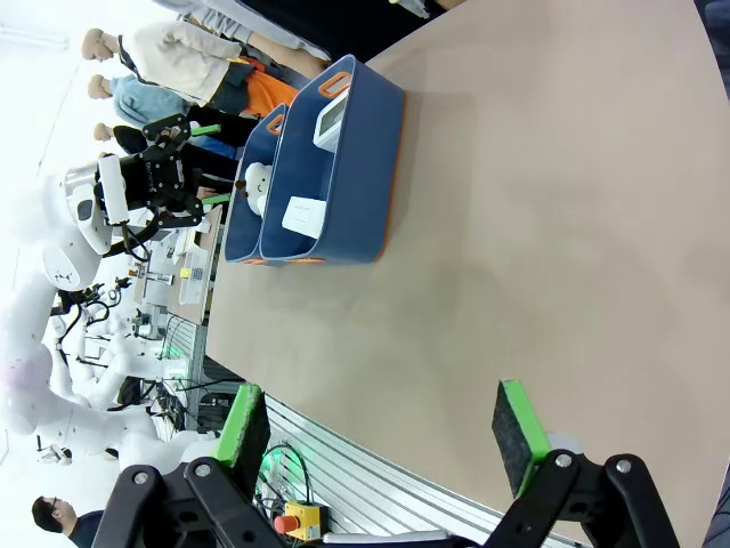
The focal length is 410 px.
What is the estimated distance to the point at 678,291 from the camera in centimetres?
23.2

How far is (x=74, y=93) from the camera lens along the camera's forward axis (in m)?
3.676

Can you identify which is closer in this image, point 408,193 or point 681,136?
point 681,136

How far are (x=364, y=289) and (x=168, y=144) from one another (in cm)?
32.1

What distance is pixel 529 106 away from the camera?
366 millimetres

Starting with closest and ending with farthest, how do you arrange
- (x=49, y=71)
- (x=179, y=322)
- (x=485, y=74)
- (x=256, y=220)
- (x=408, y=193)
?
1. (x=485, y=74)
2. (x=408, y=193)
3. (x=256, y=220)
4. (x=179, y=322)
5. (x=49, y=71)

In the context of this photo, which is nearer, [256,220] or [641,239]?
[641,239]

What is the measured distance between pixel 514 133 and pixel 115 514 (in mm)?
423

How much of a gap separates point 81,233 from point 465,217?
470 millimetres

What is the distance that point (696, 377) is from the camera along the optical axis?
0.210 metres

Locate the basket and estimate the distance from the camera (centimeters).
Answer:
(353, 161), 48.3 centimeters

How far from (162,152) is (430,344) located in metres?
0.397

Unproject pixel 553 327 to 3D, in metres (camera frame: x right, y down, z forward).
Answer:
(0.155, 0.037, 0.315)

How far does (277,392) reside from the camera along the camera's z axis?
0.704 metres

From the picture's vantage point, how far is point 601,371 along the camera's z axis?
272 millimetres

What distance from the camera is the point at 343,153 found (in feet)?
1.559

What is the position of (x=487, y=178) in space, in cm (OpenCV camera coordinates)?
(12.5, -10.6, 40.1)

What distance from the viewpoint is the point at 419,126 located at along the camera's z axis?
50.8cm
